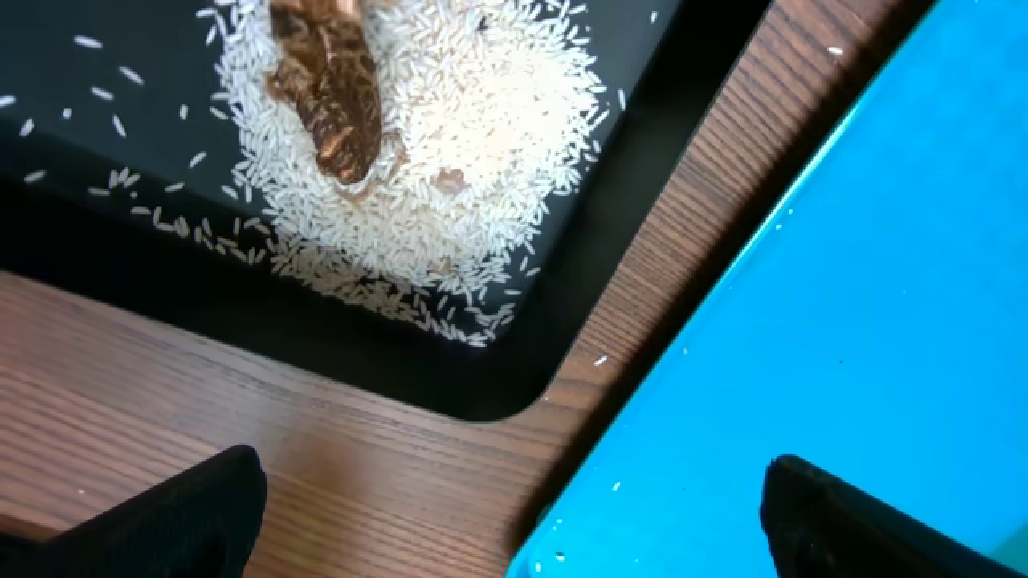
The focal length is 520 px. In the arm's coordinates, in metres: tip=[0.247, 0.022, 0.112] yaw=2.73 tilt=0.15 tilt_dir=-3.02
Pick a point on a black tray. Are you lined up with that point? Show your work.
Black tray: pixel (76, 248)
Where the gripper would land: (473, 265)
Error right in the picture ≈ -0.128 m
Error up in the picture ≈ 0.017 m
Picture right, in the arm's axes = (cos(yaw), sin(yaw)) = (cos(2.73), sin(2.73)) = (-0.916, 0.400)
Picture up, in the arm's axes = (-sin(yaw), cos(yaw)) = (-0.400, -0.916)
Move = error right × picture right + error up × picture up = -0.128 × (-0.916, 0.400) + 0.017 × (-0.400, -0.916) = (0.110, -0.067) m
New position = tip + move = (0.247, 0.022) + (0.110, -0.067) = (0.357, -0.045) m
Distance to move = √(0.110² + (-0.067)²) = 0.129 m
Lined up (within 0.02 m)? 0.129 ≥ 0.02, so no
